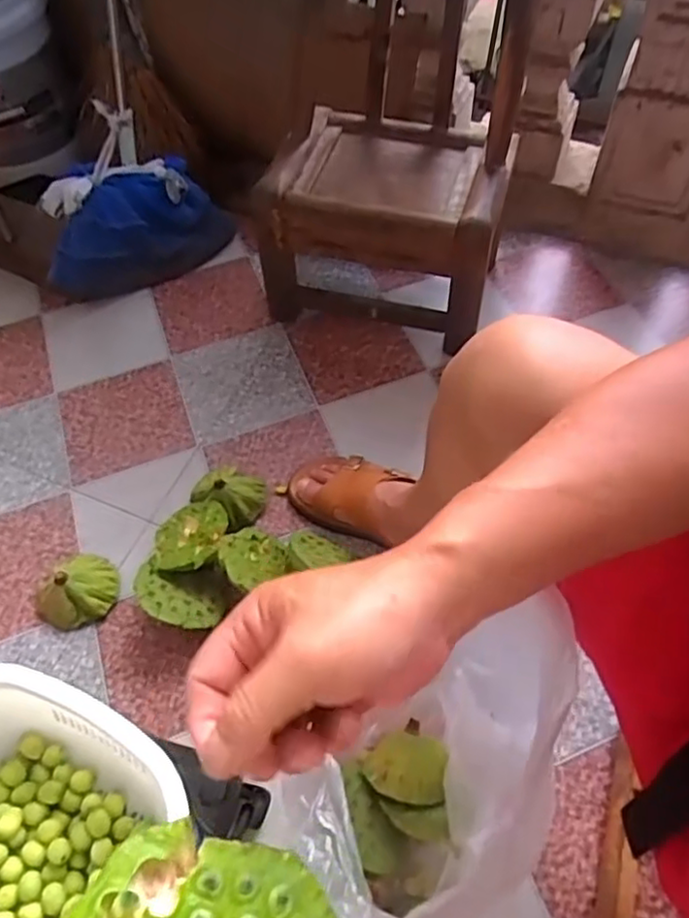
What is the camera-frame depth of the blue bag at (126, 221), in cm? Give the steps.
Edges: (43, 211), (224, 211)
Real size across the view ≈ 32.0 cm
Apparent size = 224 - 43 = 181 px
Focal length ≈ 650 px
Distance from the camera = focal length · real size / apparent size = 650 · 32.0 / 181 = 114.9 cm
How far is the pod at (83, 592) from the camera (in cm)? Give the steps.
Edges: (35, 593), (120, 593)
Real size across the view ≈ 10.8 cm
Apparent size = 120 - 35 = 85 px
Distance from the camera = focal length · real size / apparent size = 650 · 10.8 / 85 = 82.6 cm
